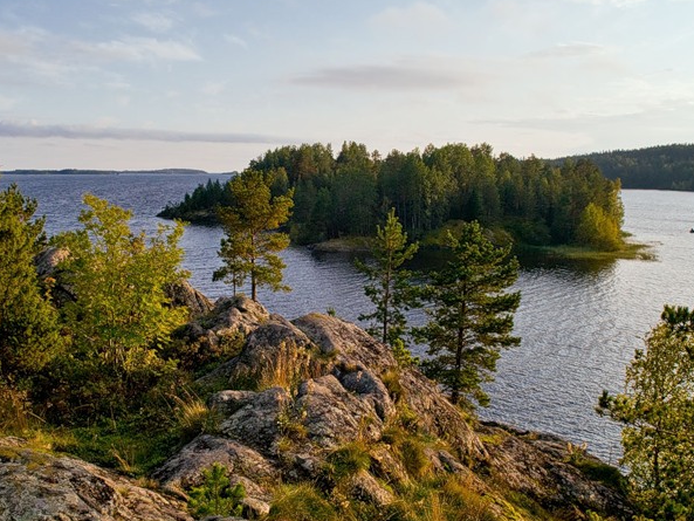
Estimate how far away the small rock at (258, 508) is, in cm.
688.3
